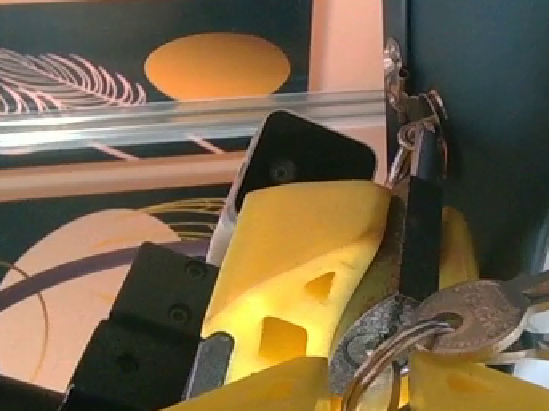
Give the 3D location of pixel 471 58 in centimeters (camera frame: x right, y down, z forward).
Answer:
(3.6, -2.7, 11.1)

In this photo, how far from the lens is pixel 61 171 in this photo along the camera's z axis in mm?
869

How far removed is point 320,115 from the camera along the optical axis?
86.0 cm

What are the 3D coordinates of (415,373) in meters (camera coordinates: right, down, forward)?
(0.018, 0.022, 0.083)

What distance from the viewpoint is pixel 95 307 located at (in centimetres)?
80.9

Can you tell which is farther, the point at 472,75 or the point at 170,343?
the point at 170,343

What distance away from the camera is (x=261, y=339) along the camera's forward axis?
116 mm

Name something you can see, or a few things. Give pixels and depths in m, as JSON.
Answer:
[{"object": "key", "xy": [474, 315], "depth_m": 0.089}]

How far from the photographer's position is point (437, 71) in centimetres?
12.7

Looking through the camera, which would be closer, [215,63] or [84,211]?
[215,63]

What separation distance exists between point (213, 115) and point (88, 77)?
0.546 feet

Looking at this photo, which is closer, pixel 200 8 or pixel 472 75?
pixel 472 75

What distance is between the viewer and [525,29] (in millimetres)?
92

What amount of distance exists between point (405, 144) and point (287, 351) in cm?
5.0

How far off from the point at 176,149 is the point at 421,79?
29.78 inches

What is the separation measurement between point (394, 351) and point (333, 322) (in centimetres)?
2.0

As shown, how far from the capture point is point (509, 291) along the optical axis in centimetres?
9.0

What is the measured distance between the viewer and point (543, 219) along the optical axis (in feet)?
0.34
